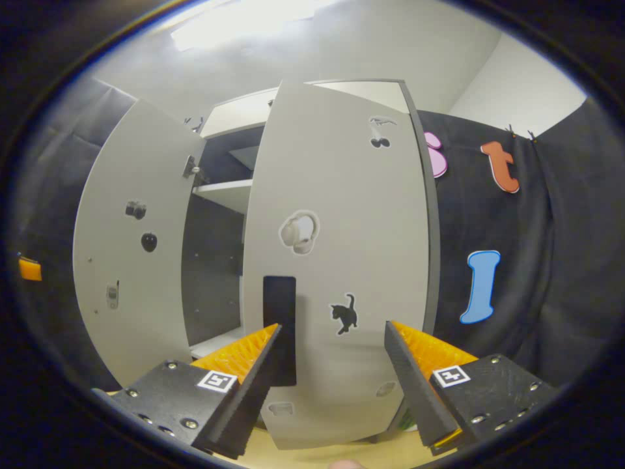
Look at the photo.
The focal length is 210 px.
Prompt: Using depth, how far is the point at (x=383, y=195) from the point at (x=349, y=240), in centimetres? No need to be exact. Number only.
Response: 8

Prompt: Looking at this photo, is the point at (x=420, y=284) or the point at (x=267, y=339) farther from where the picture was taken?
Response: point at (x=420, y=284)

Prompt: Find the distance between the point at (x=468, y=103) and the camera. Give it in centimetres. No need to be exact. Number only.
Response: 117

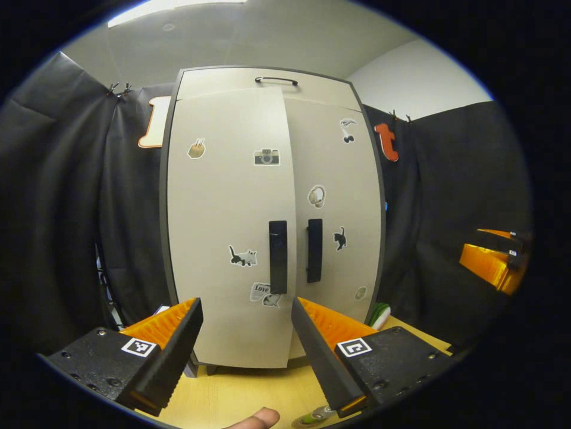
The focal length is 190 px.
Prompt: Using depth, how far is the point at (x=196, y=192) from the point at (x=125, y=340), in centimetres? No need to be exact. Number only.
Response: 31

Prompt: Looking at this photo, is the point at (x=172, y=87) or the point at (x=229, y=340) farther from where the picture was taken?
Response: point at (x=172, y=87)

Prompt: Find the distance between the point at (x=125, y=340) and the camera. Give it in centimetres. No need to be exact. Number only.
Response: 5

